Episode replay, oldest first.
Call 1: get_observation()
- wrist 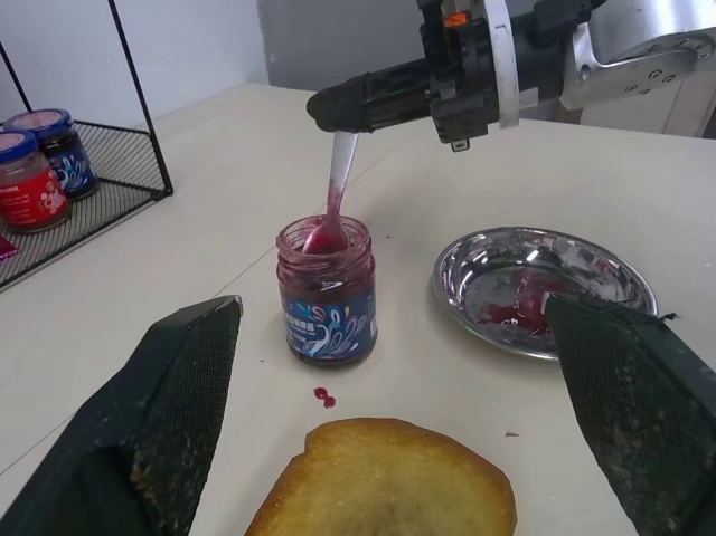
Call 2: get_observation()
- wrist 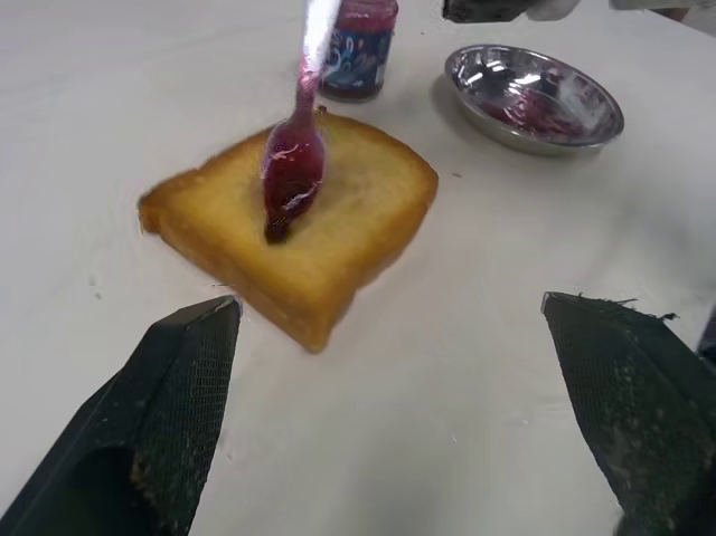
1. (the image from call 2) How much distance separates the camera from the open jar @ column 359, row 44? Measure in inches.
~11.2 in
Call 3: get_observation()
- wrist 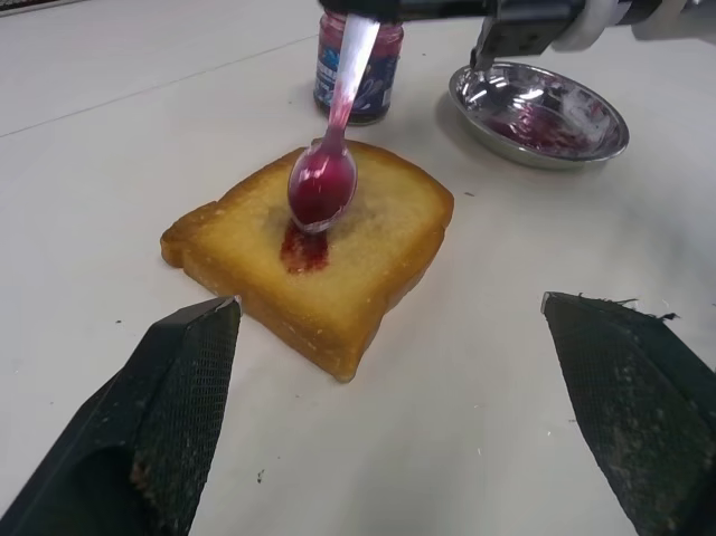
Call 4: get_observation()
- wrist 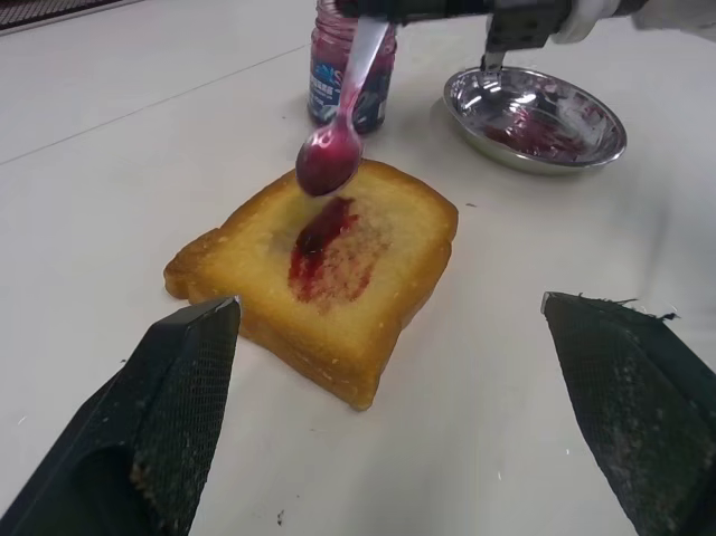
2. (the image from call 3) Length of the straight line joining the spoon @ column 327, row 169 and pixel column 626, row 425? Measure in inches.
~6.0 in
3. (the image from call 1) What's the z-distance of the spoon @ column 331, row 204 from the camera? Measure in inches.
~10.5 in
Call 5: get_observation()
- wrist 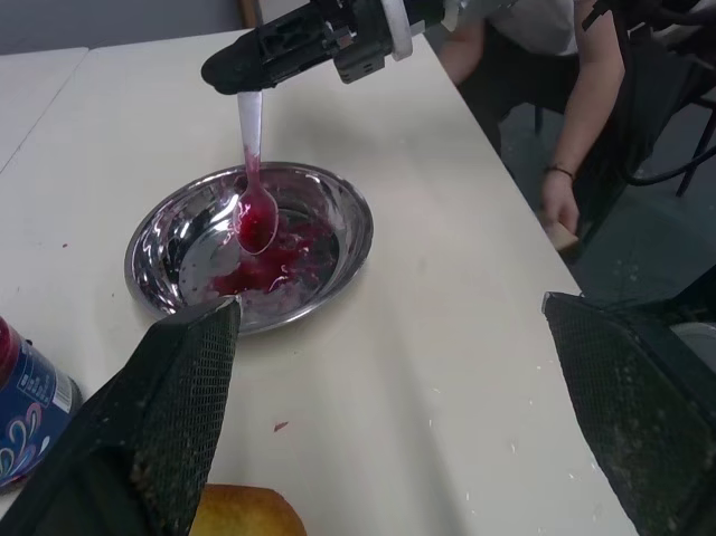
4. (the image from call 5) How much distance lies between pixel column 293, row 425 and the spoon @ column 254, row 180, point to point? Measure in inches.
~5.6 in
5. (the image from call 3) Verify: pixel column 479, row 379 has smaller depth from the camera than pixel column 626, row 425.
no
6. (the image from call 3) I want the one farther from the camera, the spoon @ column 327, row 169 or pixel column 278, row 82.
pixel column 278, row 82
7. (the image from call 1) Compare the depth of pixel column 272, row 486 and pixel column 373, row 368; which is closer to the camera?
pixel column 272, row 486
